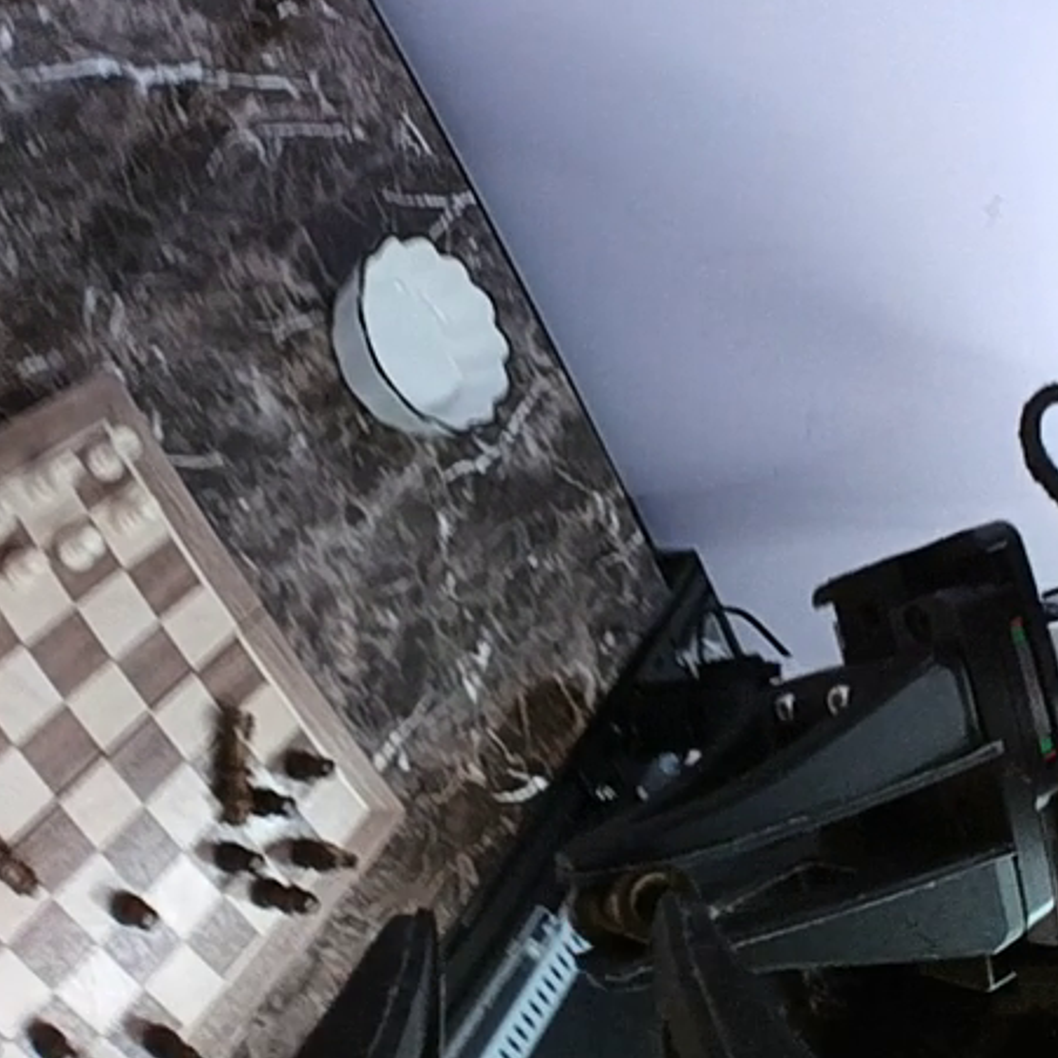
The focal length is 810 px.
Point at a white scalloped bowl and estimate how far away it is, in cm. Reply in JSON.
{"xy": [421, 348], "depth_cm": 51.5}
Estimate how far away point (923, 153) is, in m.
0.548
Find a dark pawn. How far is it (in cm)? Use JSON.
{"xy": [270, 894], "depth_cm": 33.7}
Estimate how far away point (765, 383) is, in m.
0.715
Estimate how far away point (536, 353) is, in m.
0.685
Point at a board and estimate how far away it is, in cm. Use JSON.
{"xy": [83, 707], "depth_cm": 30.6}
